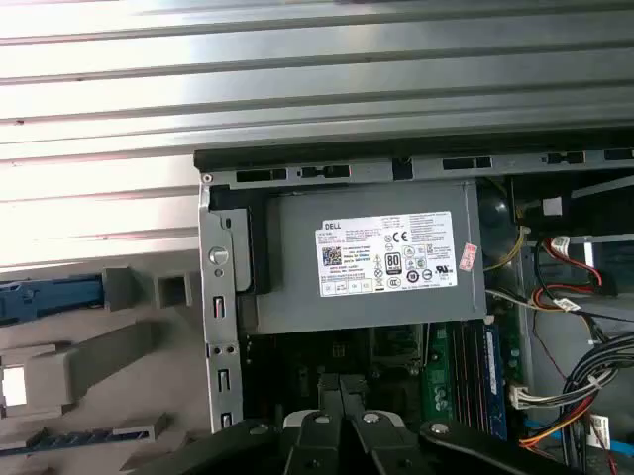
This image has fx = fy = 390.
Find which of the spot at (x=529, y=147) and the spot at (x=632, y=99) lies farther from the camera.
The spot at (x=632, y=99).
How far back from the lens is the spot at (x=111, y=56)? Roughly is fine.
38 cm.
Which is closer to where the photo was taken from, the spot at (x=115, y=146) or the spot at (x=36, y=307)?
The spot at (x=36, y=307).
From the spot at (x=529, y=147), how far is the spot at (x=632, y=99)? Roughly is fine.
29 cm.
